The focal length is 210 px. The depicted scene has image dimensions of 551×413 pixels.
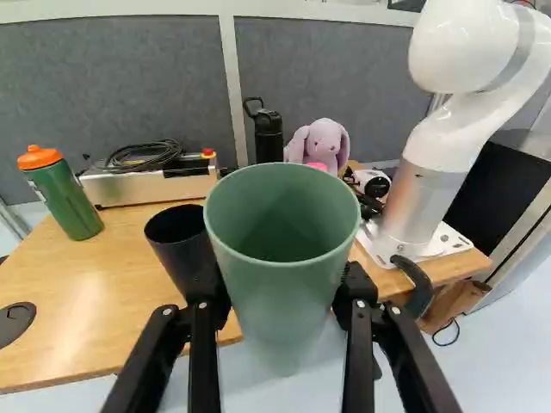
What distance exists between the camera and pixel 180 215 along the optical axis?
0.321 m

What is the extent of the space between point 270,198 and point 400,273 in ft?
1.325

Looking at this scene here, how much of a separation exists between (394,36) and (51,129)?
1161mm

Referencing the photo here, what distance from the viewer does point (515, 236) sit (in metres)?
0.785

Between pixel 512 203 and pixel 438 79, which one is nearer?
pixel 438 79

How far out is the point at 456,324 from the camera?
1.012 metres

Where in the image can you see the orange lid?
(40, 157)

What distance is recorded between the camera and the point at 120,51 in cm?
54.1

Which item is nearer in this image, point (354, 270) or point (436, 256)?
point (354, 270)

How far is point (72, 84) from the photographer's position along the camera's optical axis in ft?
1.822

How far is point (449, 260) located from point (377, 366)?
0.678 metres

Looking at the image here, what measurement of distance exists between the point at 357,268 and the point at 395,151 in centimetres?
106.0

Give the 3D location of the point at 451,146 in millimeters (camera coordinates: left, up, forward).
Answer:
(-288, 117, 345)

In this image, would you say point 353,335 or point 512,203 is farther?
point 512,203

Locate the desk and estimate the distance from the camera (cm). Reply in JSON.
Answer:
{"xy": [95, 292], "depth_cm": 37.9}

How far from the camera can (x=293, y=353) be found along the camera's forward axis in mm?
129

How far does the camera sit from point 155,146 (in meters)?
0.656

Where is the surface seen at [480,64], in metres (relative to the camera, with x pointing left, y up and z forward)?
(-0.271, 0.207, 0.269)

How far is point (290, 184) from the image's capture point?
0.420 feet
